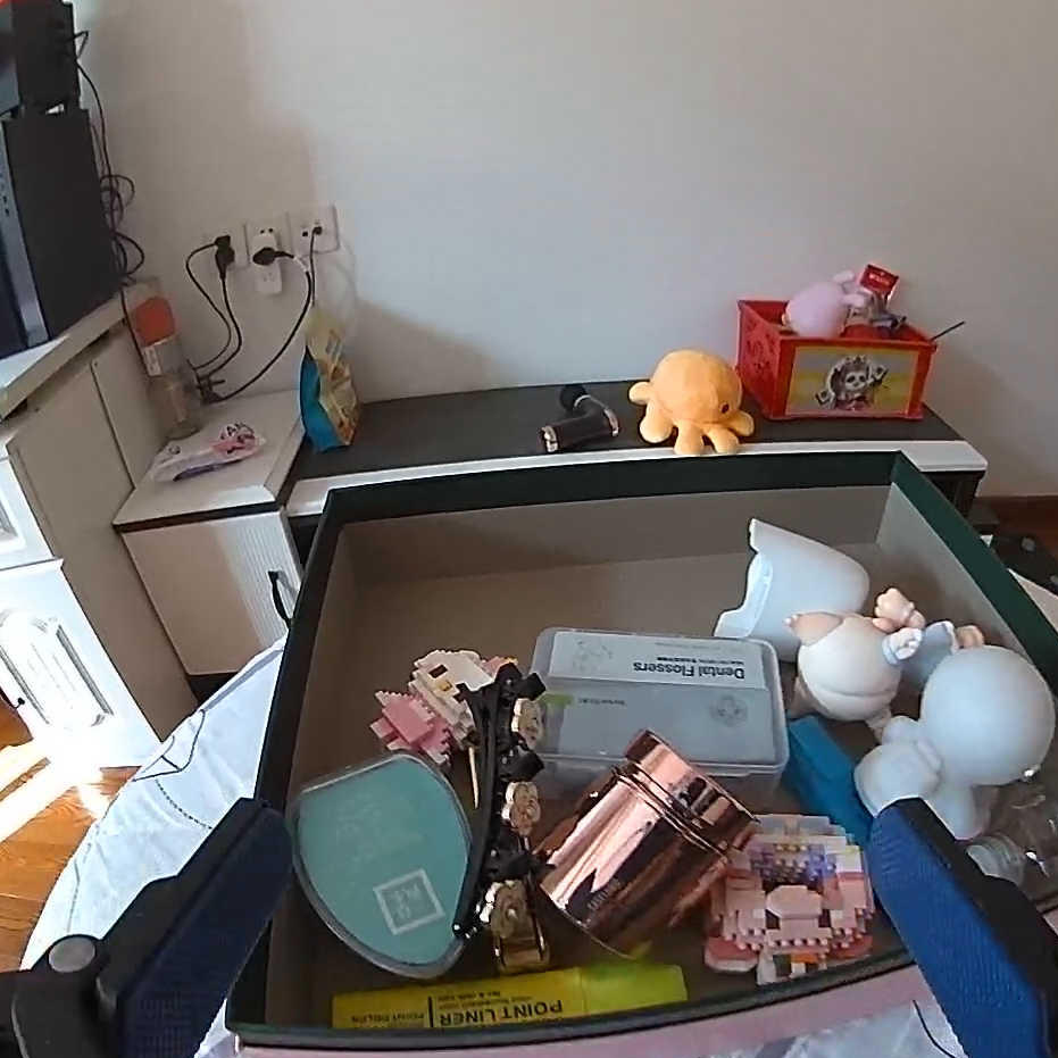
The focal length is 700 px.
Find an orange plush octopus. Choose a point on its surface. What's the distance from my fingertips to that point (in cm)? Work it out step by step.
Where the fingertips would meet: at (573, 784), depth ≈ 13.1 cm
Orange plush octopus: at (694, 401), depth ≈ 105.2 cm
Forward = object depth - fingertip depth = 105.2 - 13.1 = 92.1 cm
Right of the fingertips ≈ 18.8 cm
Down from the fingertips ≈ -34.8 cm
Straight-line distance = √(forward² + right² + down²) = √(92.1² + 18.8² + (-34.8)²) = 100.2 cm
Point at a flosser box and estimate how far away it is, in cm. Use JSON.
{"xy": [660, 697], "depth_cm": 23.4}
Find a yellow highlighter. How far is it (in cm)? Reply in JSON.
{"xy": [513, 1004], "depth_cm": 17.3}
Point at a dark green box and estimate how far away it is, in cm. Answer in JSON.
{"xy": [302, 674], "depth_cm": 23.2}
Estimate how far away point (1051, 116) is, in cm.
98.1
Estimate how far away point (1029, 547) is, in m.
1.55
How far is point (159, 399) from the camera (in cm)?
106.6
